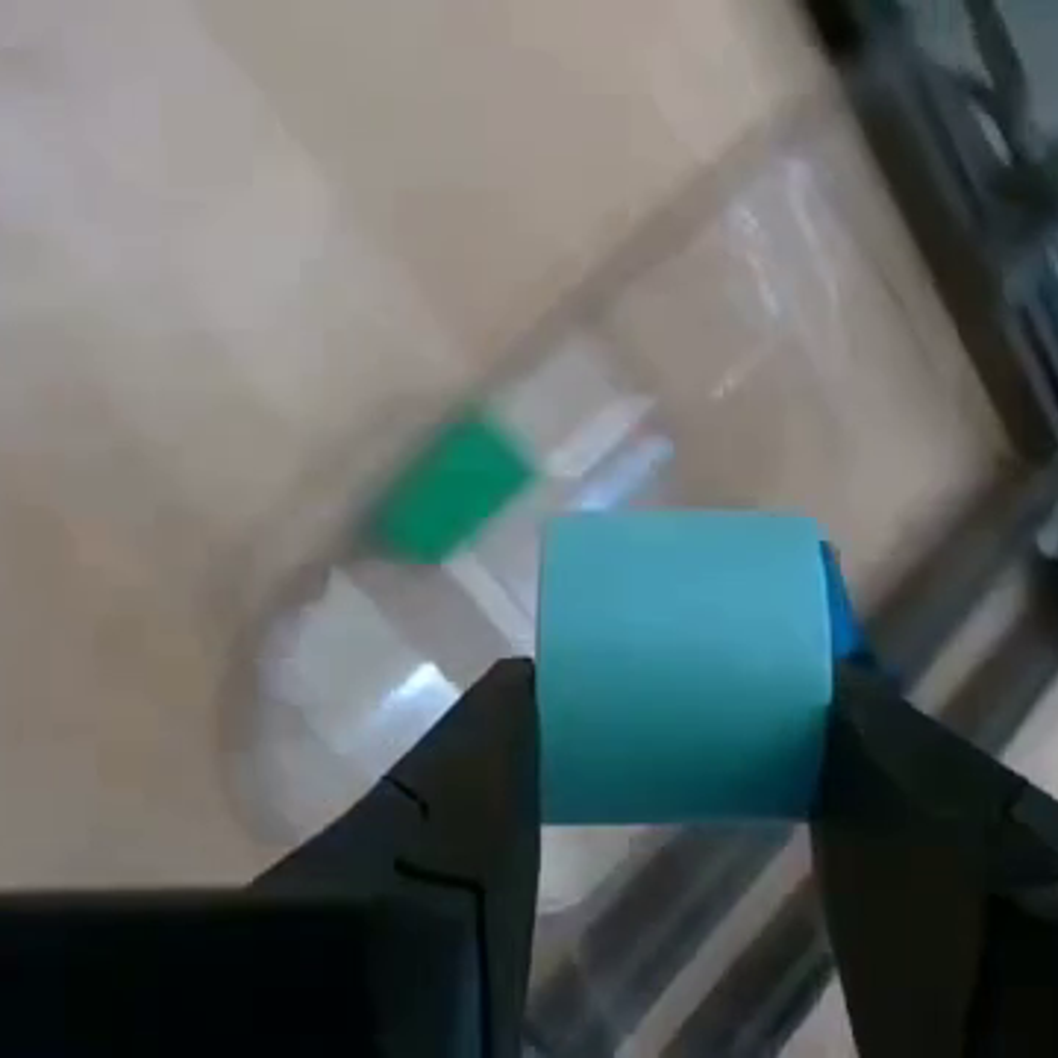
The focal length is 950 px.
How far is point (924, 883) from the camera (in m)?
0.074
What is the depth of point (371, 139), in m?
0.236
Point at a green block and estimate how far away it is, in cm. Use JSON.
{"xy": [468, 474], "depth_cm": 23.0}
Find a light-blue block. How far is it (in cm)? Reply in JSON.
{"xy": [683, 603], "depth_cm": 9.7}
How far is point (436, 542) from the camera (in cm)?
22.9
